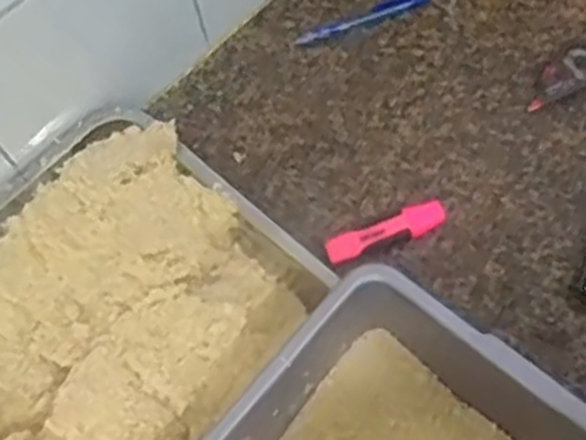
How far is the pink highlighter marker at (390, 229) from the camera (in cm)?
69.1
